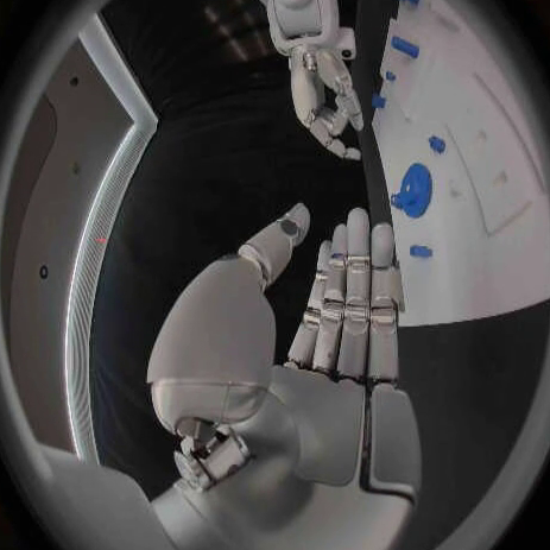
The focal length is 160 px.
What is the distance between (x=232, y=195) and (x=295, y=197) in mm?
313

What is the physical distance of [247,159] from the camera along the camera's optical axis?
2.594ft

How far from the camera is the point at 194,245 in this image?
732mm

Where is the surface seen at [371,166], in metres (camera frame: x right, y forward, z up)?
(0.264, 0.360, 0.240)

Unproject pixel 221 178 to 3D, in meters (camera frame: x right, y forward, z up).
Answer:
(-0.291, 0.790, 0.416)

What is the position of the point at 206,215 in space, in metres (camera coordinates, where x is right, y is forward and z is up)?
(-0.349, 0.756, 0.240)

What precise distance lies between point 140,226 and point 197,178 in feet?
1.51

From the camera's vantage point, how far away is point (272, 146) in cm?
78.6

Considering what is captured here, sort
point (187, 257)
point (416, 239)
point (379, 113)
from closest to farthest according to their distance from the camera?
point (416, 239), point (379, 113), point (187, 257)

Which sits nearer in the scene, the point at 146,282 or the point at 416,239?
the point at 416,239

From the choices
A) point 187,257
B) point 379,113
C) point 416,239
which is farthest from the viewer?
point 187,257

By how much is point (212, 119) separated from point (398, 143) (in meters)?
1.23

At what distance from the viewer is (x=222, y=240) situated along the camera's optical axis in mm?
718

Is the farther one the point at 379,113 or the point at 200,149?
the point at 200,149

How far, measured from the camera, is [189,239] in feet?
2.43

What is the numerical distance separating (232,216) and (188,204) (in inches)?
11.60

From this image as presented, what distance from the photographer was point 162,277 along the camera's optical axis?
719 millimetres

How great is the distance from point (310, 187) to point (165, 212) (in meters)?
0.82

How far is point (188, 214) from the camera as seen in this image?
2.542 feet

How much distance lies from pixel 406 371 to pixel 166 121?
1.95 m

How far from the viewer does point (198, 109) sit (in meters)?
0.98

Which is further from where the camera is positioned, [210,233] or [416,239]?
[210,233]

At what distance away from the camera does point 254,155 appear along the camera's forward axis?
31.14 inches
